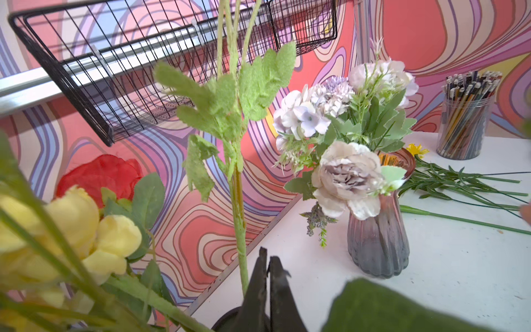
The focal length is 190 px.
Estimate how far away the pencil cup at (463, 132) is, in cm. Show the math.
Physical size ≈ 14.2 cm
Edges: (460, 159), (468, 101)
Apparent size = √((468 - 460)² + (159 - 101)²) = 59 px
Distance from the camera = focal length × physical size / apparent size = 190 × 14.2 / 59 = 45.7 cm
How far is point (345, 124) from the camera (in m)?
0.238
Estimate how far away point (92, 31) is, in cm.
27.0
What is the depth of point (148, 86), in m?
0.318
